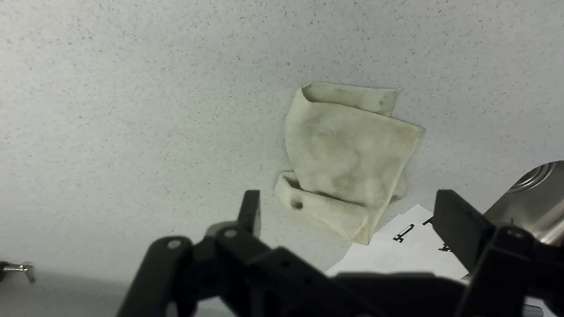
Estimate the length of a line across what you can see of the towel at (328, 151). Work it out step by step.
True span ~ 15.0 cm
Edge pixels: (285, 138), (402, 173)
Apparent span = sqrt((402 - 285)**2 + (173 - 138)**2) = 122 px
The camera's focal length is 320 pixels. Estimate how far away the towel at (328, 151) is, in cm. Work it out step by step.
Depth = focal length * true span / apparent span = 320 * 15.0 / 122 = 39.3 cm
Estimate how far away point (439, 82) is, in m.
0.342
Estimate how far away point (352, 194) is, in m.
0.400
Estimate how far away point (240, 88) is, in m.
0.336
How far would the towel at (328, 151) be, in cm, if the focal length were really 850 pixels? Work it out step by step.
Depth = focal length * true span / apparent span = 850 * 15.0 / 122 = 104.5 cm
